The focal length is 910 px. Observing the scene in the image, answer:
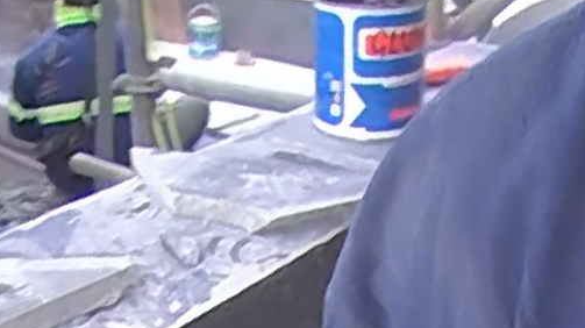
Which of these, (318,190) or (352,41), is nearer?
(318,190)

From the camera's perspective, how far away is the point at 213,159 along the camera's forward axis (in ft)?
2.590

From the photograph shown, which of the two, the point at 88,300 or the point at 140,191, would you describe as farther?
the point at 140,191

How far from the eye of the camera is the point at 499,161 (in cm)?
24.6

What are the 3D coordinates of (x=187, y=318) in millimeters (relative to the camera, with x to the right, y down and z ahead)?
(-68, 100, 586)

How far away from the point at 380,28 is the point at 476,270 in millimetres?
581

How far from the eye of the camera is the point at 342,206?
707 millimetres

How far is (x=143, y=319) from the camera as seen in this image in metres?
0.582

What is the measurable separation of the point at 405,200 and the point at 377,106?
56.7 centimetres

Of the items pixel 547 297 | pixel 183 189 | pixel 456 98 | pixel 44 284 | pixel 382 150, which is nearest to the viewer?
pixel 547 297

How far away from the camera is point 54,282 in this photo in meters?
0.585

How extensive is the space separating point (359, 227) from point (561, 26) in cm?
8.4

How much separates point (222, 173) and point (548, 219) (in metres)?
0.544

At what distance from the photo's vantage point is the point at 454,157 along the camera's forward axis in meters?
0.259

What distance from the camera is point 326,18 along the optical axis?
2.737ft

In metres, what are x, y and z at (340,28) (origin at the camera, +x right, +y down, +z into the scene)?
(0.043, -0.123, 0.838)

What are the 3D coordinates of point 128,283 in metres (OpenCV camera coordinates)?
(-0.111, 0.081, 0.613)

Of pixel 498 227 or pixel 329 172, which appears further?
pixel 329 172

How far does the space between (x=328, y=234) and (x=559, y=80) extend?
1.484 ft

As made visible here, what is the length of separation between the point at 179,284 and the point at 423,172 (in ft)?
1.265

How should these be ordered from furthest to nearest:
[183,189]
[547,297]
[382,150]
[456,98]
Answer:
[382,150]
[183,189]
[456,98]
[547,297]

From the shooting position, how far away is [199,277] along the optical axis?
25.00 inches
